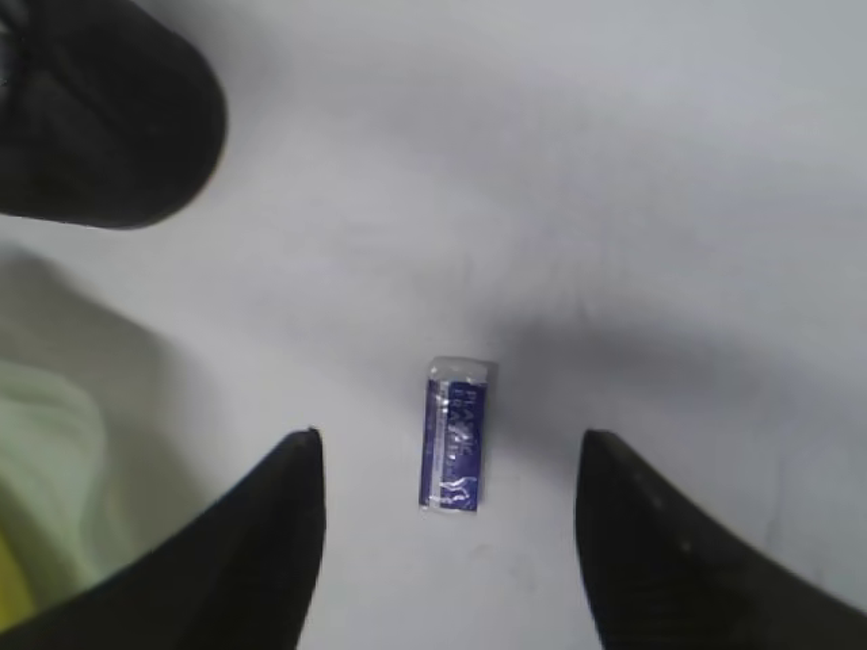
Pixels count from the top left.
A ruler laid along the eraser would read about 2.1 inches.
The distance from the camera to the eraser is 9.2 inches.
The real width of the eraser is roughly 0.9 inches.
